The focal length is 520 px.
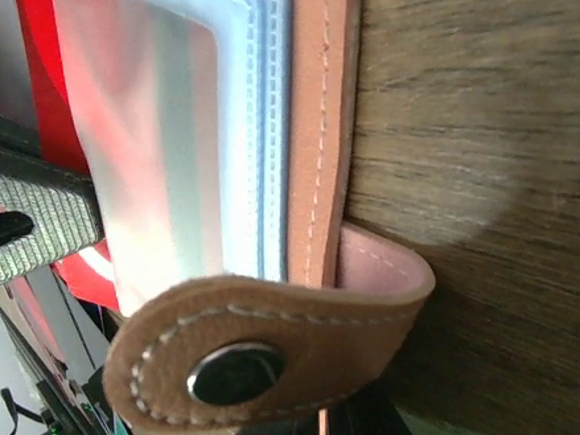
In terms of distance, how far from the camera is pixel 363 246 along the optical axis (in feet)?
0.253

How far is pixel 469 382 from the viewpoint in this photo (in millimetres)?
74

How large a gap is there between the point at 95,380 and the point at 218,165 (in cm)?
21.7

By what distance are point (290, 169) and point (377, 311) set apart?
0.087 ft

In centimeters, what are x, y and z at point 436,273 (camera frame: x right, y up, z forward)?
(2.0, -0.8, 7.0)

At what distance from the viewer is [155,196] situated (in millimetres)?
105

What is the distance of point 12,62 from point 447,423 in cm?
12.5

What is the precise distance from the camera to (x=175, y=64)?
0.084m

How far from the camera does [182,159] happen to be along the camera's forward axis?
0.306 ft

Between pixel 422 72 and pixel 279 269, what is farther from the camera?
pixel 279 269

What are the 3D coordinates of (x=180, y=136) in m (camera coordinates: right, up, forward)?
(-0.019, 0.014, 0.091)

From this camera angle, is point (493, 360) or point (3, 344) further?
point (3, 344)

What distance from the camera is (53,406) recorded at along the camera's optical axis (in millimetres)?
546

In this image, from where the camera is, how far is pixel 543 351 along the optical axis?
0.062 m

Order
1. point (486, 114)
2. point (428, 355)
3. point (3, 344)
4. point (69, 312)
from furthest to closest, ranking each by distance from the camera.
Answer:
point (3, 344), point (69, 312), point (428, 355), point (486, 114)

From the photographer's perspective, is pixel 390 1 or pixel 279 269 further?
pixel 279 269

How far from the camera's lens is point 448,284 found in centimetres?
7.0

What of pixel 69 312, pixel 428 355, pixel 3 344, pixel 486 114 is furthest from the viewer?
pixel 3 344

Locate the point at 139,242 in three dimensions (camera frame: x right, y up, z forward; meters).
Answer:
(-0.034, -0.006, 0.118)

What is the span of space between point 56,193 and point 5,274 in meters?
0.027

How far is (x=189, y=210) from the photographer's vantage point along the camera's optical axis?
9.9 cm

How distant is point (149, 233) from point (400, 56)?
0.072 m
